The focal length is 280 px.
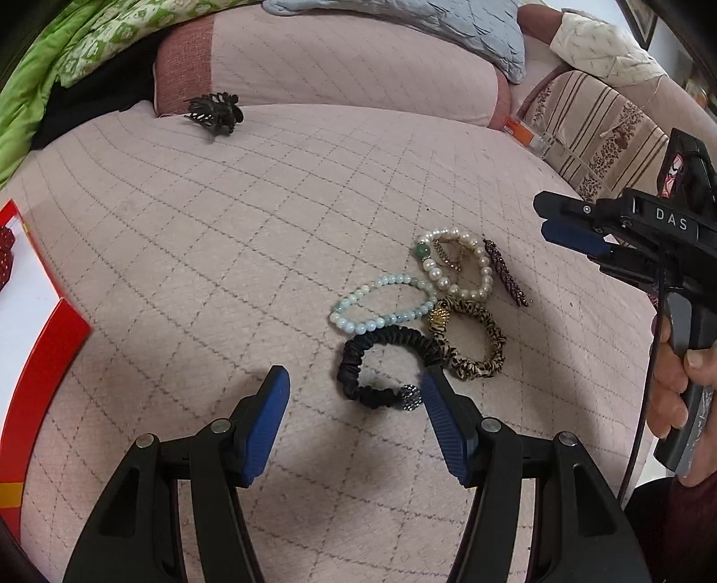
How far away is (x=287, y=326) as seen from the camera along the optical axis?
14.6cm

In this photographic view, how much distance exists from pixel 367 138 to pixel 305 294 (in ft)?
0.79

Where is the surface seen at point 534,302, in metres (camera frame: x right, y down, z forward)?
(0.163, 0.002, 0.214)

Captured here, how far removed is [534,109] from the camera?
19.56 inches

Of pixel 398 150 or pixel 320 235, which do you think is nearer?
pixel 320 235

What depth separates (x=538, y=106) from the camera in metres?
0.48

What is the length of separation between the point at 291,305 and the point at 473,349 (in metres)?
0.12

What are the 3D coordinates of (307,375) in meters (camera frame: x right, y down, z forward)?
(-0.025, 0.038, 0.135)

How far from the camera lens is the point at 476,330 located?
179mm

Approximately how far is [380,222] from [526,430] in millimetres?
188

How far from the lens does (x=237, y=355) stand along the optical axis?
0.13 m

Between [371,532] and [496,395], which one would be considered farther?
[496,395]

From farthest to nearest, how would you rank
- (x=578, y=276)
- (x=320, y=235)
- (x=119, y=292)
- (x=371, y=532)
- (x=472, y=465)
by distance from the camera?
(x=578, y=276), (x=320, y=235), (x=119, y=292), (x=371, y=532), (x=472, y=465)

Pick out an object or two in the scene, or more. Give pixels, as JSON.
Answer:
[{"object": "red tray", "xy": [41, 359]}]

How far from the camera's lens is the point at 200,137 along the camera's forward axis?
0.768 feet

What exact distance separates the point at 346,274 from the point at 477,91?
0.61 metres

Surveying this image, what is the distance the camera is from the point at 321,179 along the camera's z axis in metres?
0.23

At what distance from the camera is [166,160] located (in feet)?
0.66
